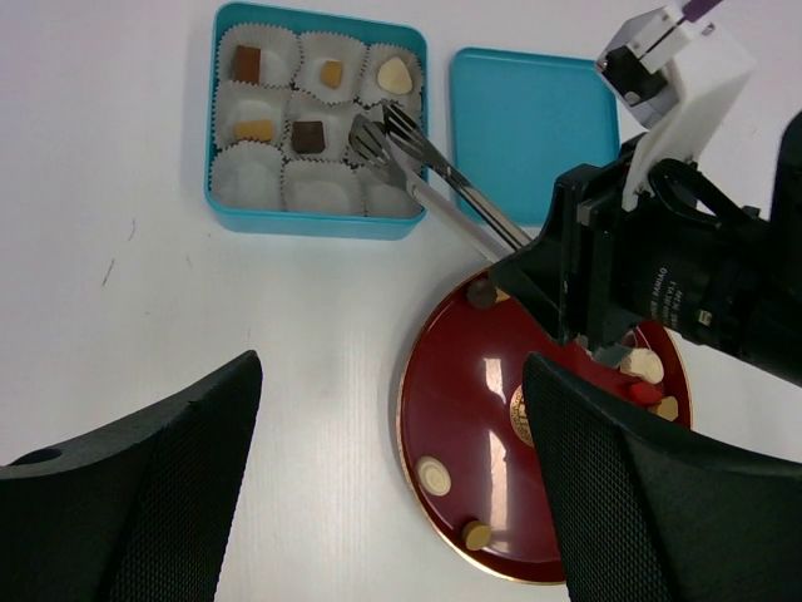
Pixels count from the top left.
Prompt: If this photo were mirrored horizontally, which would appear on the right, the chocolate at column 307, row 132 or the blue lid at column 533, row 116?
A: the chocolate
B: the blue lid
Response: A

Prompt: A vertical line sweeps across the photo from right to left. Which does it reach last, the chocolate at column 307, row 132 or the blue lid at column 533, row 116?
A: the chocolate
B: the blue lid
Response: A

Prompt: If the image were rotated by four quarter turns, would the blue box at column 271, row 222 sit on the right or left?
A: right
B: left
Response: B

